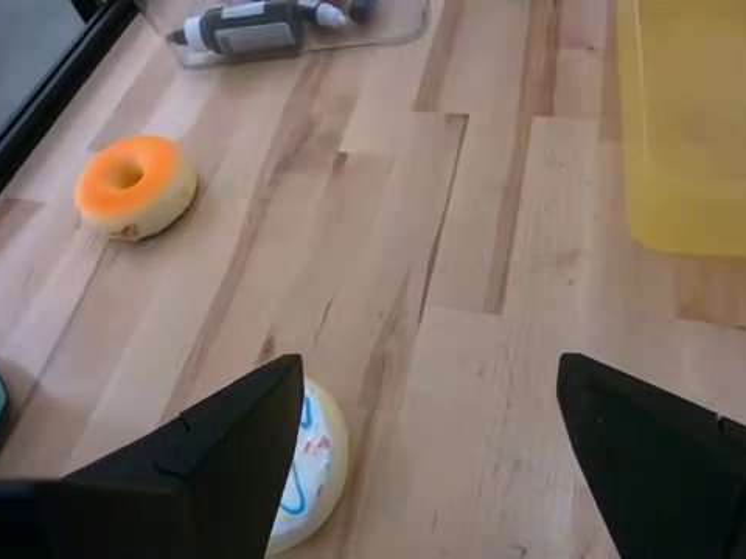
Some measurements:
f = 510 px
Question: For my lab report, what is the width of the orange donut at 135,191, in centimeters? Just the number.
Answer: 7.8

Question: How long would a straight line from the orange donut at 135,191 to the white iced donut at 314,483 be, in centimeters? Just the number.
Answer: 23.2

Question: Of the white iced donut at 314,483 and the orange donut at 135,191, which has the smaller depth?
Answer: white iced donut

